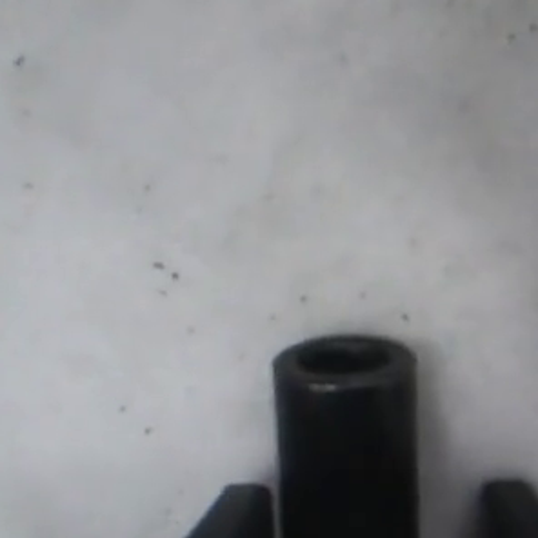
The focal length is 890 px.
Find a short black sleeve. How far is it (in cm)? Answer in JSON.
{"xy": [346, 486], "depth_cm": 10.5}
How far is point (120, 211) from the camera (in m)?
0.12
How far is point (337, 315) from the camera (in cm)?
11.6
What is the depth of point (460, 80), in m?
0.11
